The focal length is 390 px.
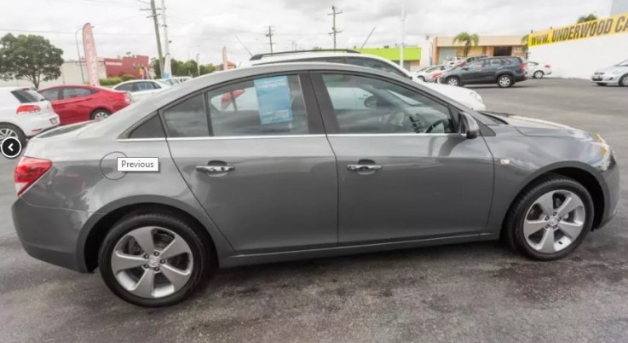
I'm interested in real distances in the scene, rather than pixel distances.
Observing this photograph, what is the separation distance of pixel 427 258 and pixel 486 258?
46 centimetres

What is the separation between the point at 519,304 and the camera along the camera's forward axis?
2523mm

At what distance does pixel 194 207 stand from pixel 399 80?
1.65m

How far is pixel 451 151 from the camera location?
2711mm

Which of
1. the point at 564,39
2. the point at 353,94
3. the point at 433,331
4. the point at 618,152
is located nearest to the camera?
the point at 433,331

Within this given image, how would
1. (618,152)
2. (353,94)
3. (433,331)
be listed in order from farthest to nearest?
(618,152), (353,94), (433,331)

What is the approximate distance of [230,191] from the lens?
2482 mm

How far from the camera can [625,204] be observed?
407 cm

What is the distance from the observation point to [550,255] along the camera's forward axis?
9.89 ft

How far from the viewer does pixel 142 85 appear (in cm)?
1525

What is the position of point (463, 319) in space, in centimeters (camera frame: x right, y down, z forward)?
(91, 90, 240)

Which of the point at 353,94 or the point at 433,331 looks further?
the point at 353,94

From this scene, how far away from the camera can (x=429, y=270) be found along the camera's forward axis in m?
2.97

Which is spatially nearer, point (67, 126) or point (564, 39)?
point (67, 126)

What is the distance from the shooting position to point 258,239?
8.61 feet

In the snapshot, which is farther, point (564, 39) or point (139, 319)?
point (564, 39)

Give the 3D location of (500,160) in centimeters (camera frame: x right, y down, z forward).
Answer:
(133, -8, 278)

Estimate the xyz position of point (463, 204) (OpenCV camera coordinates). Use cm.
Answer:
(107, 23, 280)

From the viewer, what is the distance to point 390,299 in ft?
8.65

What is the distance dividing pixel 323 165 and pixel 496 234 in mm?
1483

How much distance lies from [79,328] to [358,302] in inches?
69.4

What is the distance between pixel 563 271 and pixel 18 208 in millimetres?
3772

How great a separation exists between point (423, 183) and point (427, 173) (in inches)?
3.0
